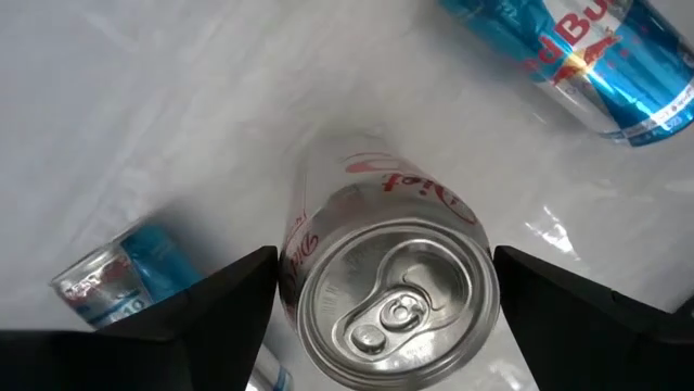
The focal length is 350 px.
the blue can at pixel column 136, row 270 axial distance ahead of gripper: 4.1 centimetres
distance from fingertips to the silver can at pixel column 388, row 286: 2.3 centimetres
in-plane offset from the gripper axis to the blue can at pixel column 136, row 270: 10.8 centimetres to the left, 3.0 centimetres down
